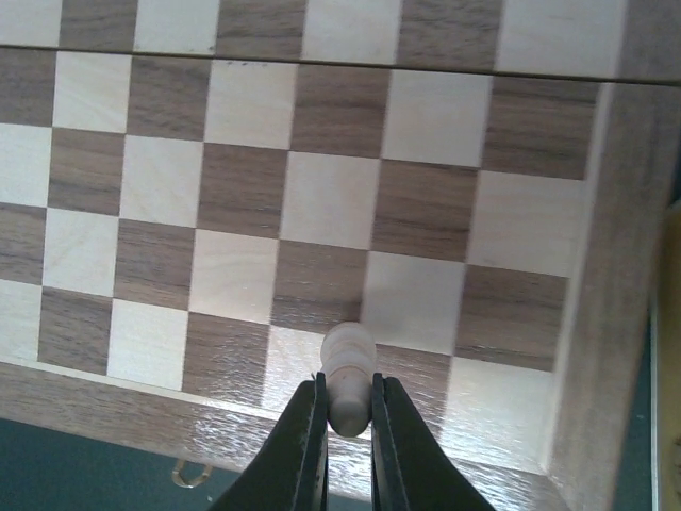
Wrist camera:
Question: How far do you reckon the point at (272, 186) is from the point at (228, 318) (inches)?
Answer: Close to 1.9 in.

Question: How far do you reckon the point at (546, 247) is from the point at (386, 432) (inches)?
Answer: Close to 3.4 in.

Question: How far do you reckon the point at (461, 98) is from the point at (425, 203) (inches)?
Answer: Close to 1.3 in.

Question: Compute the depth of the point at (386, 432) in camera coordinates. (in inches)
Answer: It's about 2.7 in away.

Question: In this picture, how far from the camera is the point at (546, 247) (inches)?
Answer: About 4.9 in from the camera.

Question: How far does the point at (425, 203) lie from the point of view of this shot (inches)?
Answer: 5.2 in or so.

Question: Depth estimate for the point at (272, 186), please. (in inches)
Answer: About 5.5 in from the camera.

